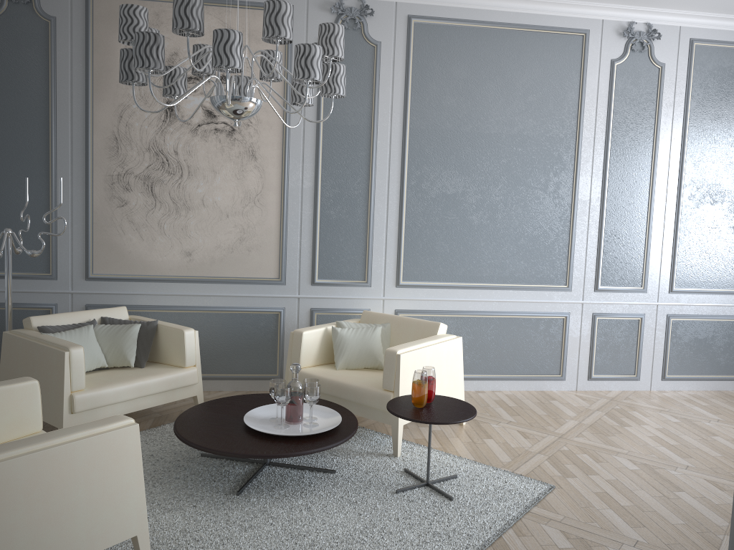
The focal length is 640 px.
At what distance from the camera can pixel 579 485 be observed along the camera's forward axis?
10.0 feet

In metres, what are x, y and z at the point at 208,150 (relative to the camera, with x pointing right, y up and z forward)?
(-1.04, 0.74, 4.17)

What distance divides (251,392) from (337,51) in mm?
2498

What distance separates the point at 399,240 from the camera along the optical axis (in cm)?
439

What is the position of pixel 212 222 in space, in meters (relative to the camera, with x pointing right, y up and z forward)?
(-1.02, 0.28, 4.22)

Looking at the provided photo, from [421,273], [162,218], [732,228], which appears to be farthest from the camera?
[732,228]

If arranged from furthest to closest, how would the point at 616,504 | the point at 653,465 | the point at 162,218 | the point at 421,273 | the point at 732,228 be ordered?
1. the point at 732,228
2. the point at 421,273
3. the point at 162,218
4. the point at 653,465
5. the point at 616,504

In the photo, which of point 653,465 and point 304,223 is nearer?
point 653,465

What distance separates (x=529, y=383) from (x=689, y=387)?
4.18ft

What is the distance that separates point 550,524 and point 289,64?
312 cm

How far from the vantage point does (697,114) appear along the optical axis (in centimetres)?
461

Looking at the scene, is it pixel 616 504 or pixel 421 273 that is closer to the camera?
pixel 616 504

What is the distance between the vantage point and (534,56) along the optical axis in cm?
441

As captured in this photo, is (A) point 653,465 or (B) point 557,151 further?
(B) point 557,151

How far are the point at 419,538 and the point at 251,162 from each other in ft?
8.68

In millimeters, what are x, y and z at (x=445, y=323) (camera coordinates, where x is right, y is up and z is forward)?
(556, -421, 4501)

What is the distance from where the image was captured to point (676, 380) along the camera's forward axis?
4.80 meters

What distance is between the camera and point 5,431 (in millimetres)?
2449

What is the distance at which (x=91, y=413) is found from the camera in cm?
316

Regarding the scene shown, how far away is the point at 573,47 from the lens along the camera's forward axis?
14.6 ft

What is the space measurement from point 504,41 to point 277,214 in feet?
6.44

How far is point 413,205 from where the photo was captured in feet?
14.4

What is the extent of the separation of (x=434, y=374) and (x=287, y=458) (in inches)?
34.9
